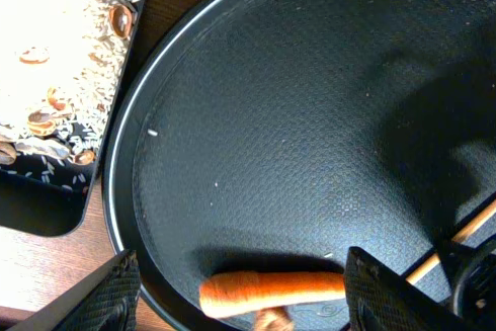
[INFO] wrist frame vert delta from the tool axis to the carrot @ column 240, row 292: Down: 15.3 centimeters.
[INFO] the wooden chopstick @ column 488, row 213 L-R distance from jaws: Right: 20.5 centimeters.
[INFO] remaining stroke from the jaw tips to the carrot @ column 240, row 292: 12.0 centimeters.
[INFO] jaw tips to the wooden chopstick @ column 488, row 213 forward along the approach axis: 15.2 centimeters.
